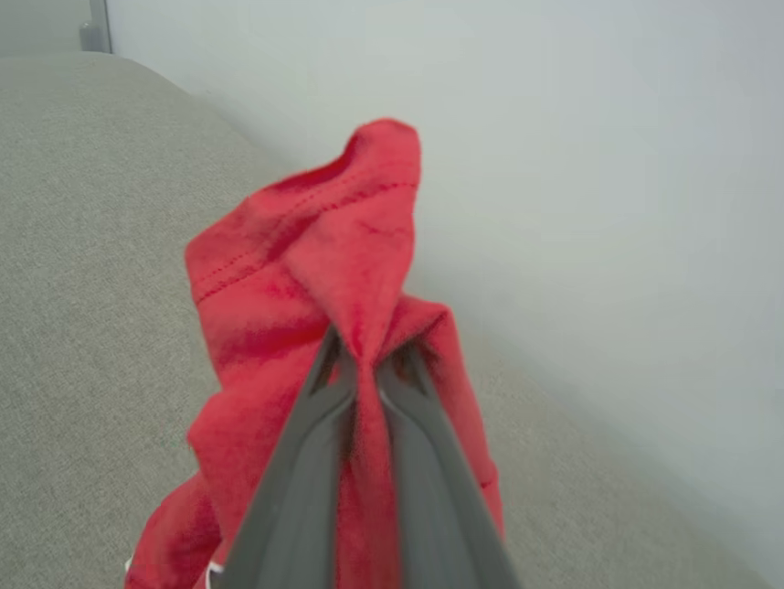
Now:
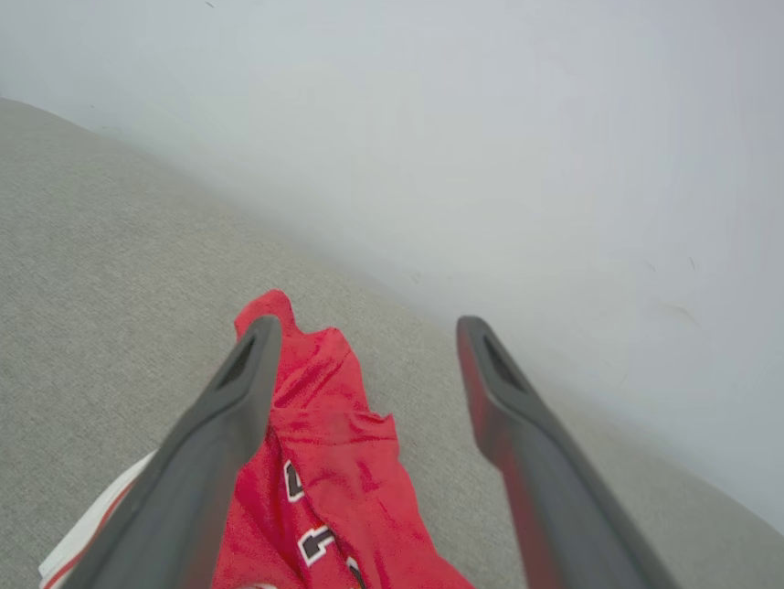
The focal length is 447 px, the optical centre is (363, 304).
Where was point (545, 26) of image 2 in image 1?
[713, 63]
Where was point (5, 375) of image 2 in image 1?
[95, 366]
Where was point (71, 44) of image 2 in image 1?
[191, 7]
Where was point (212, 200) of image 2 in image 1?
hidden
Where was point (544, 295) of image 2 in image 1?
[640, 352]
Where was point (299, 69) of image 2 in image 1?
[417, 66]
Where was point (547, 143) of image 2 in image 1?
[684, 193]
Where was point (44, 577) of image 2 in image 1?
[113, 583]
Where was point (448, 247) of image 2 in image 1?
[543, 279]
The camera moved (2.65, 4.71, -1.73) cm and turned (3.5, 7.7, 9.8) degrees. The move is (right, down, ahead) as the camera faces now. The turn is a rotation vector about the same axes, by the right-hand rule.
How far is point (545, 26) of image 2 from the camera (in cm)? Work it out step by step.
In image 1: (713, 63)
Lens distortion: too large to triangulate
Depth by eye: about 40.6 cm
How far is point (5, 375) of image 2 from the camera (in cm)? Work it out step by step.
In image 1: (95, 366)
Lens distortion: too large to triangulate
Depth by eye: about 29.0 cm
